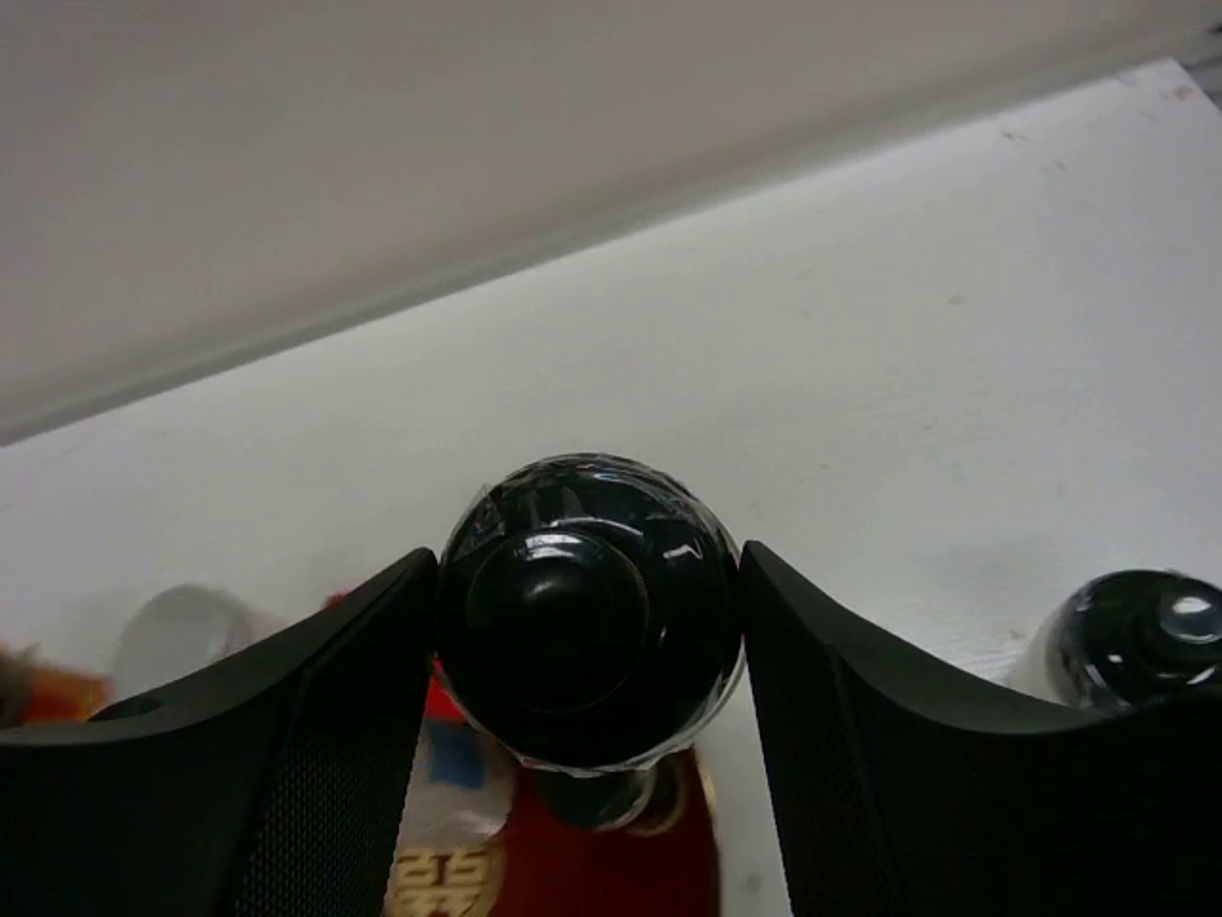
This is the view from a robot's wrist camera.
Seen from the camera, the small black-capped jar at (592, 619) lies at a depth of 12.2 cm.
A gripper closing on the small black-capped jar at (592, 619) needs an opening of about 5.4 cm.
